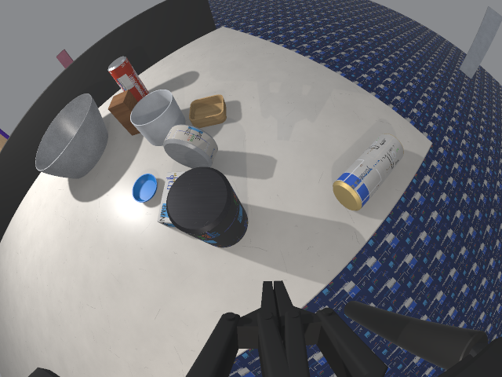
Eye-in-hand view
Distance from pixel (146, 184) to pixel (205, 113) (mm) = 182
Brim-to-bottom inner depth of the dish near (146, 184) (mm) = 11
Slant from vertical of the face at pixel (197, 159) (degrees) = 0
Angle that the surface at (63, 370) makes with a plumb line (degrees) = 90
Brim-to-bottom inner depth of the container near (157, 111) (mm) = 64
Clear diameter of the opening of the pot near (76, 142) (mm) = 220
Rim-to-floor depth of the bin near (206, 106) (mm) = 21
